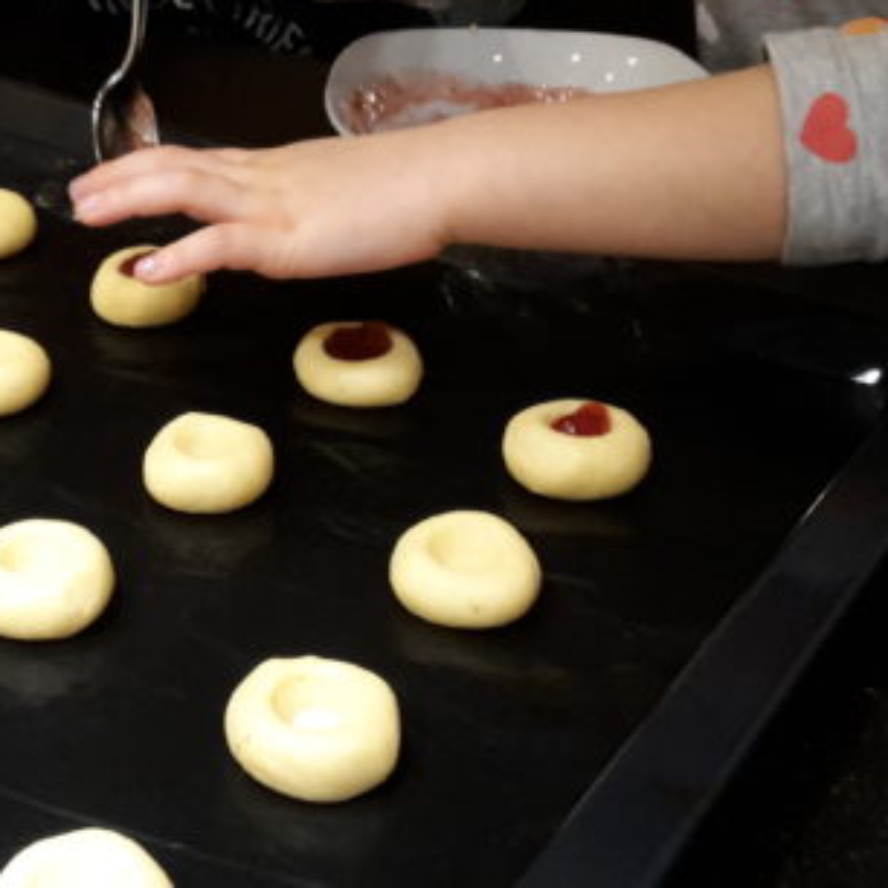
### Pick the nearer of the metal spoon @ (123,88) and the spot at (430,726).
the spot at (430,726)

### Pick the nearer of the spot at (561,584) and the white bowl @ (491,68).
the spot at (561,584)

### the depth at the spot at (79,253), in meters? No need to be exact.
0.83 m

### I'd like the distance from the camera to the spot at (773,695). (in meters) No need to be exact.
0.57 m

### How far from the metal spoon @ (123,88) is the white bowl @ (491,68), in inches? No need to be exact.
6 in

